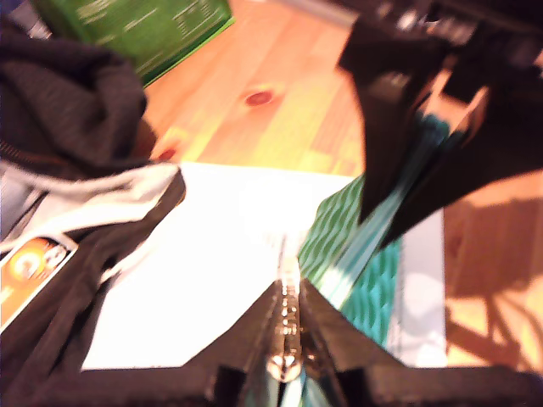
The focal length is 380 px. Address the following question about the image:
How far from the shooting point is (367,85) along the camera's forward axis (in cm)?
12.6

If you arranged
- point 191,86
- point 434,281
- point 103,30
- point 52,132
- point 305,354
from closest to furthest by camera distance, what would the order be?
point 305,354 < point 434,281 < point 52,132 < point 103,30 < point 191,86

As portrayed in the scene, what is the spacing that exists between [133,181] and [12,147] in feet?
0.30

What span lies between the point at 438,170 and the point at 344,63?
5.1 cm

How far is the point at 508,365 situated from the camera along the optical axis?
0.784 feet

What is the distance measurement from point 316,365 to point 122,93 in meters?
0.29

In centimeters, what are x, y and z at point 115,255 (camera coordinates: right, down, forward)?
(-12.2, 3.6, 29.1)

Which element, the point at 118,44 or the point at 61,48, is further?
the point at 118,44

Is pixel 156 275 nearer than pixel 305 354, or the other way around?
pixel 305 354

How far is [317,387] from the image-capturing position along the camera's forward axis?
9.6cm

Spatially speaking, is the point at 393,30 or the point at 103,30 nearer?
the point at 393,30

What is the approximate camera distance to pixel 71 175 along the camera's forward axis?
0.32 meters

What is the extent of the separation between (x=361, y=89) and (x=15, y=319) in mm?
299

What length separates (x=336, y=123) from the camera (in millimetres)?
360

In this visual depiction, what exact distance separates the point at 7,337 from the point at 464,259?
13.12 inches

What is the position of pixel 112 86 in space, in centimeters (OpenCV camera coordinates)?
(-13.8, -10.1, 32.2)

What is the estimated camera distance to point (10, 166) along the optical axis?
0.30 m

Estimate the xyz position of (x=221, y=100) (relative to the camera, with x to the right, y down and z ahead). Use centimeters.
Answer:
(-5.8, -11.0, 39.4)

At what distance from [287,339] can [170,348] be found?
0.18 metres

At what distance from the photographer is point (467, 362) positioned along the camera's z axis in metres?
0.24

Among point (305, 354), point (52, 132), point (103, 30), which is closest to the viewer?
point (305, 354)

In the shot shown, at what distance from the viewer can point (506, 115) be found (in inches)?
4.55

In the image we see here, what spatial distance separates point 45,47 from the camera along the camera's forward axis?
0.997ft
